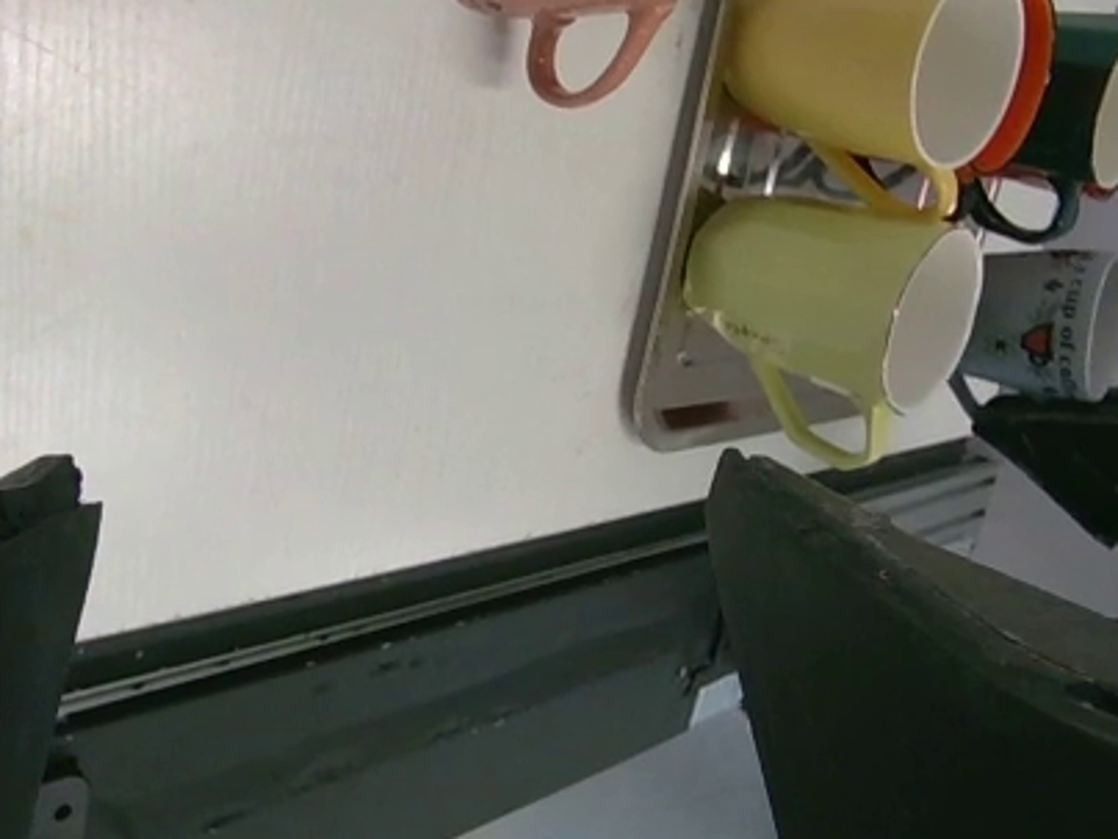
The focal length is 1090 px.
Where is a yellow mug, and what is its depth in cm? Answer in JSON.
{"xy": [853, 300], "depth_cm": 44.1}
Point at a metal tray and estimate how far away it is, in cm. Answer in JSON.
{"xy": [693, 389], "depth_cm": 55.4}
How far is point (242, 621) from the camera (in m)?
0.41
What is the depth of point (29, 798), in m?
0.12
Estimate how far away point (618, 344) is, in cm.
50.8
